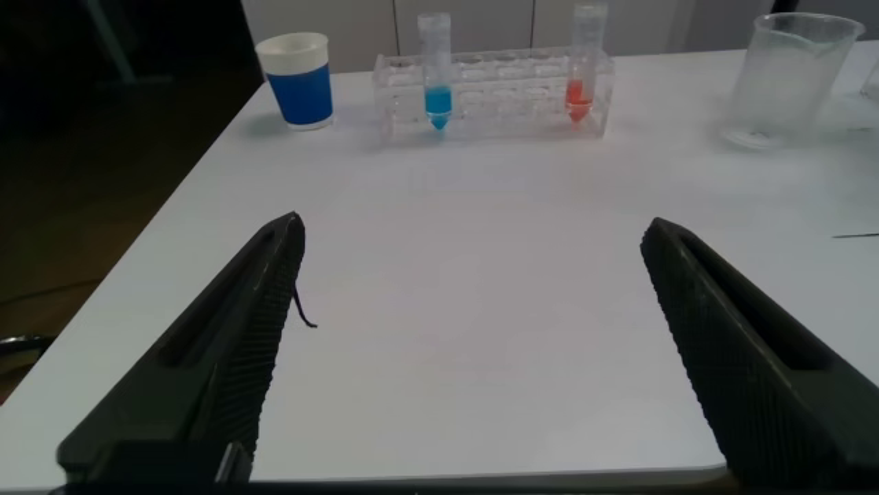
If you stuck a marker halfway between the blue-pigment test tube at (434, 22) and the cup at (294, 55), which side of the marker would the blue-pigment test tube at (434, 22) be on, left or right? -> Right.
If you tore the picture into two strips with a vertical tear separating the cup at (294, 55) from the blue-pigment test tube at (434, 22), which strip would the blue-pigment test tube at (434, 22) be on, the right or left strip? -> Right.
